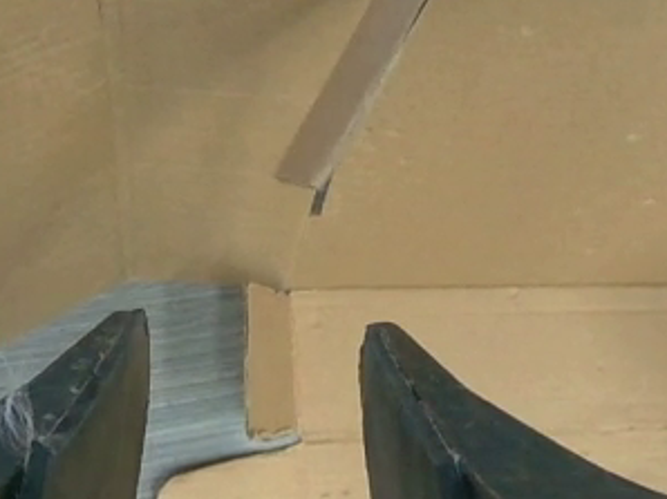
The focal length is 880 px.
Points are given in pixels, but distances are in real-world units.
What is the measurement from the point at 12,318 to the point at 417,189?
0.502 ft

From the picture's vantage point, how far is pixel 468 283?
358 millimetres

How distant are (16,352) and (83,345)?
221 millimetres

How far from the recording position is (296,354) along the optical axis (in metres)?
0.34

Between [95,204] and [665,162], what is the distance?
178mm

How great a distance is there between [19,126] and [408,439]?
5.78 inches

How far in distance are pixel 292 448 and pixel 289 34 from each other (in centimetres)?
18.4

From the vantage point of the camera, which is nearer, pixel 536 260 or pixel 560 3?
pixel 560 3

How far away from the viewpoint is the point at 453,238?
31.7cm

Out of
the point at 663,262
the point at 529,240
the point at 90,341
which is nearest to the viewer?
the point at 90,341

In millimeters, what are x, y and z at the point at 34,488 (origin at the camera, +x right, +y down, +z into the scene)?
(-27, 22, 78)

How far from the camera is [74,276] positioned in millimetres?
308

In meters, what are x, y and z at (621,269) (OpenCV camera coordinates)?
(0.114, 0.008, 0.360)

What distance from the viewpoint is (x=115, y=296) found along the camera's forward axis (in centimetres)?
33.7

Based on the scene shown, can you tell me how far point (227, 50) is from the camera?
0.21 meters

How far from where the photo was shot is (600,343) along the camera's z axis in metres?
0.37

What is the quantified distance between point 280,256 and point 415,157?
76 millimetres

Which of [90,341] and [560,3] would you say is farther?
[560,3]

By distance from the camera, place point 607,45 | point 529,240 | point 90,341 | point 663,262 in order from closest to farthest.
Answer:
point 90,341 < point 607,45 < point 529,240 < point 663,262

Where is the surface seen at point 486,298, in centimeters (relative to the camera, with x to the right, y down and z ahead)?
(6.2, 2.0, 36.6)

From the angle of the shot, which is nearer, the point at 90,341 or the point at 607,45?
the point at 90,341

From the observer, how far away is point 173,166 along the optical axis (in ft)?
0.85

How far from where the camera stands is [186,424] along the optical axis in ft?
1.11
